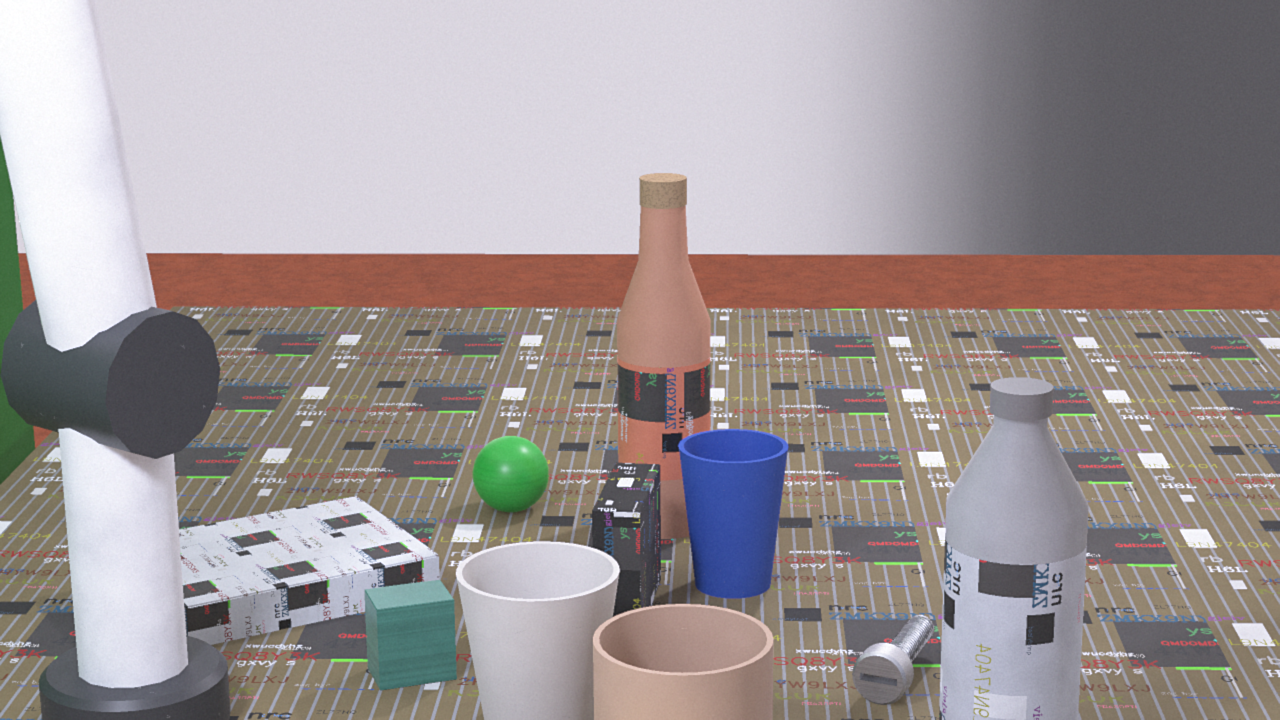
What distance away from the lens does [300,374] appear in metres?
1.800

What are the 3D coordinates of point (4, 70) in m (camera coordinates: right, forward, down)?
(-0.294, 1.025, -0.134)

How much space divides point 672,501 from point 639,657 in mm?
325

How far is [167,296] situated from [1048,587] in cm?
449.6

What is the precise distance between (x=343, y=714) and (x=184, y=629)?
0.318 feet

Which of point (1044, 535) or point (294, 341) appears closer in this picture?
point (1044, 535)

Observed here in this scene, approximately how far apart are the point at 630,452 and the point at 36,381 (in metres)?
0.445

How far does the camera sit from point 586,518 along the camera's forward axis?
146.7cm

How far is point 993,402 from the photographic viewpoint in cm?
106.8

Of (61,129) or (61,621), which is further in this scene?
(61,621)

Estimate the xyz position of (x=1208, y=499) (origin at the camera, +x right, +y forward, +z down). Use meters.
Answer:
(0.383, 1.494, 0.094)

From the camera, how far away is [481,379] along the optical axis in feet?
5.848

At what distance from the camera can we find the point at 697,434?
53.12 inches

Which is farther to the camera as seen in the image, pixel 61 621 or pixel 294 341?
pixel 294 341

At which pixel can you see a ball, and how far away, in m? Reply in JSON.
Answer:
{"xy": [510, 474], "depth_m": 1.451}

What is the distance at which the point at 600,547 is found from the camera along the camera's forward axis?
1.266 m

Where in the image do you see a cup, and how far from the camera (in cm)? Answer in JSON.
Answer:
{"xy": [536, 635], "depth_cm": 111.4}

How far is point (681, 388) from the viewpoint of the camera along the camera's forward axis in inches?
55.23

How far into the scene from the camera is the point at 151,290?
1.096 metres
